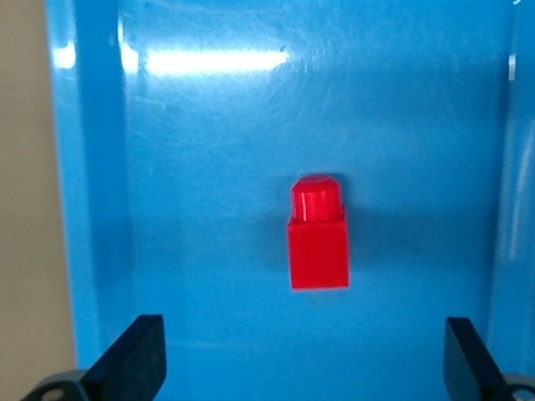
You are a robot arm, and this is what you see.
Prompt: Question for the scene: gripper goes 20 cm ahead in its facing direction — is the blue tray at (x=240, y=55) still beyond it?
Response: No

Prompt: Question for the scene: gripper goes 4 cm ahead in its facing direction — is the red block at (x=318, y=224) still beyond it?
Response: Yes

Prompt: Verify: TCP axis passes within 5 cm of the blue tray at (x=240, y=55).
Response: No

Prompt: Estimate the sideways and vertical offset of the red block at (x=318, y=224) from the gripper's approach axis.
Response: 0.2 cm right and 2.4 cm up

